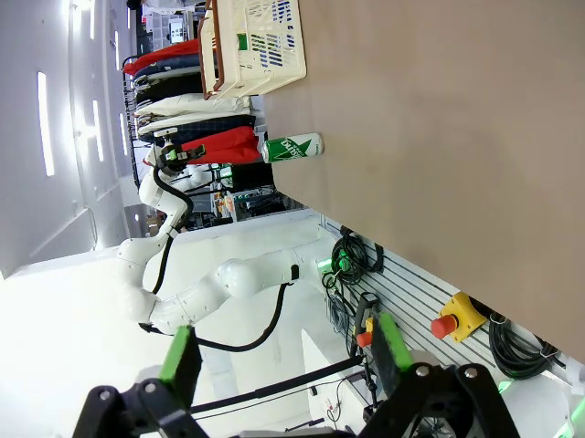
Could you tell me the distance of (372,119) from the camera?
532mm

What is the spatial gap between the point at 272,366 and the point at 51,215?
8.539 feet

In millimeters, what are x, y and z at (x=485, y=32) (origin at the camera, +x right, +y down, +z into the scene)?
(213, -213, 271)

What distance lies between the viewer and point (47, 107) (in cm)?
266.3

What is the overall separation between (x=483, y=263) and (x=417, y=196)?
0.147m

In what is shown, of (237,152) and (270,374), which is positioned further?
(270,374)

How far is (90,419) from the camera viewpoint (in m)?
0.090

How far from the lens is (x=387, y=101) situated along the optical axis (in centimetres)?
48.0

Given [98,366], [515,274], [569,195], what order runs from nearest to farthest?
[569,195]
[515,274]
[98,366]

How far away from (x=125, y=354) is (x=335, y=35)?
7.069ft

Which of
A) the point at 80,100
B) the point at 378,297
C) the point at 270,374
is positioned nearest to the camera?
the point at 378,297

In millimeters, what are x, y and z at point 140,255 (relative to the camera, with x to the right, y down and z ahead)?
(-458, 90, 919)

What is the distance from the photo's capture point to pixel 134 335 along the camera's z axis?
1.876 m

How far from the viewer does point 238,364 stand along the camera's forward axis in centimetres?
214.2

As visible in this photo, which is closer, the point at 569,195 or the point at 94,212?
the point at 569,195

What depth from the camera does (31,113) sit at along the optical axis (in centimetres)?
233.5

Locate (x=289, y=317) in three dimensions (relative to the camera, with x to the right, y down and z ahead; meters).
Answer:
(-0.018, 0.633, 2.202)

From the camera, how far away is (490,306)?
35.8cm

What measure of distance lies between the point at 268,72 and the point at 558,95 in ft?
2.003

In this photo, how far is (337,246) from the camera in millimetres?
1014

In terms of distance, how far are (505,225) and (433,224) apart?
0.425 feet

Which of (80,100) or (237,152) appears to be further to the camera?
(80,100)

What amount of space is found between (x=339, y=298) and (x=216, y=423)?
179.3 cm
